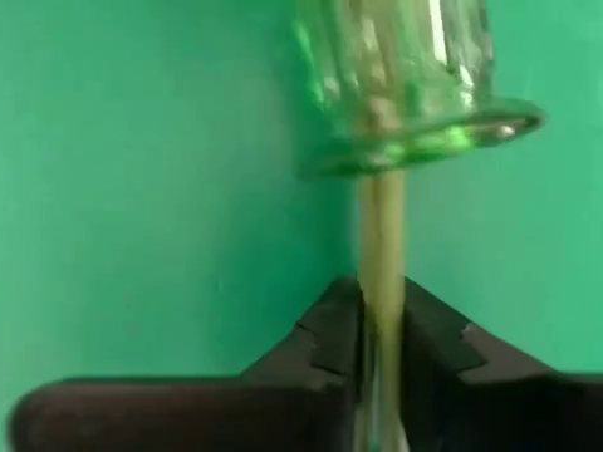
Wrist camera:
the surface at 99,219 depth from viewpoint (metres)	0.109
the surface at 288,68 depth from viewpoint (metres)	0.110
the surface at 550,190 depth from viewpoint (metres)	0.116
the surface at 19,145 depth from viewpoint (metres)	0.107
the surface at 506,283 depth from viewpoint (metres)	0.117
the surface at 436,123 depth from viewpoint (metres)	0.096
